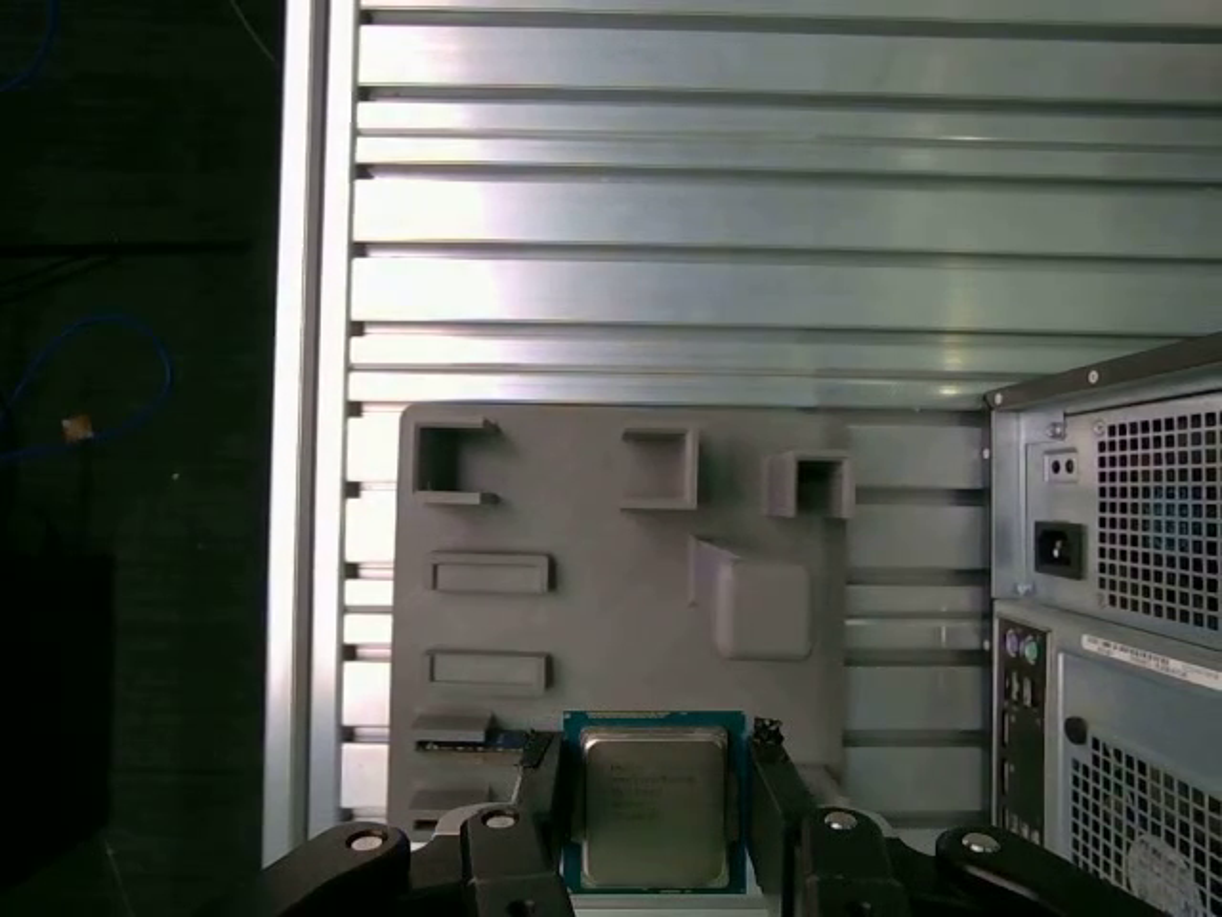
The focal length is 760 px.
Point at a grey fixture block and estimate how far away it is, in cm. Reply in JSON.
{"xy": [611, 595], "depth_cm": 36.4}
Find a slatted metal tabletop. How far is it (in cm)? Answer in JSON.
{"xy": [764, 230], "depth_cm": 37.8}
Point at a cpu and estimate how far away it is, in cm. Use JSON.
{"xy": [653, 812], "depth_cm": 13.8}
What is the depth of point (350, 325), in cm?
37.5
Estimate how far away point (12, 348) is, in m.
1.20
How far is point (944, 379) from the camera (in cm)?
37.7
